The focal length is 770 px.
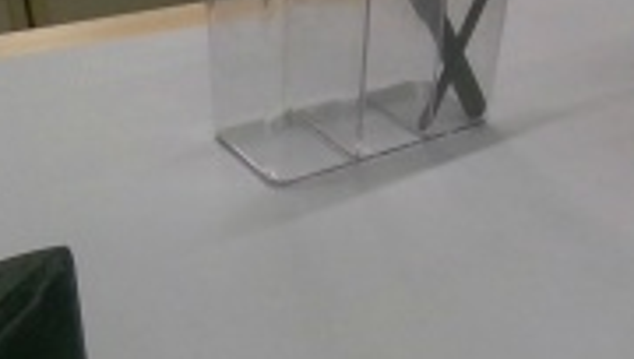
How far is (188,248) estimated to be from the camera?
0.28m

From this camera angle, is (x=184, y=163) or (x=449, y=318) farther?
(x=184, y=163)

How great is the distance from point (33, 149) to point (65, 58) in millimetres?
103

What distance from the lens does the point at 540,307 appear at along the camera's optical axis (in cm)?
26.1

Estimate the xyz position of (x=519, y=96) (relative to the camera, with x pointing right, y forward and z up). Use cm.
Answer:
(11.0, 41.0, 4.4)

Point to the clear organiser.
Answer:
(357, 29)

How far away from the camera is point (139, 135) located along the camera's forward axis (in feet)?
1.18

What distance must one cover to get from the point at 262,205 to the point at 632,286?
146 millimetres

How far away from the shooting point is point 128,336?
24.5 centimetres

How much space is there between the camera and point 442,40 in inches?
13.20

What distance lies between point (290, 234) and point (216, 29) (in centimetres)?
9.6

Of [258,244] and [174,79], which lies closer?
[258,244]

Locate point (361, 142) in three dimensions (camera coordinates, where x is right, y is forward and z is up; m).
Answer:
(0.020, 0.336, 0.016)

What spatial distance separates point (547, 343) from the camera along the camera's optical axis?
0.25 metres

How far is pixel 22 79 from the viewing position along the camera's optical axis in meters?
0.41

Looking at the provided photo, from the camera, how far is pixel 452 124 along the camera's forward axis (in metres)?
0.37

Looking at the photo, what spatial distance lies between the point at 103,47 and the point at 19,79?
55mm

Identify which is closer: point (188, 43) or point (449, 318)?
point (449, 318)
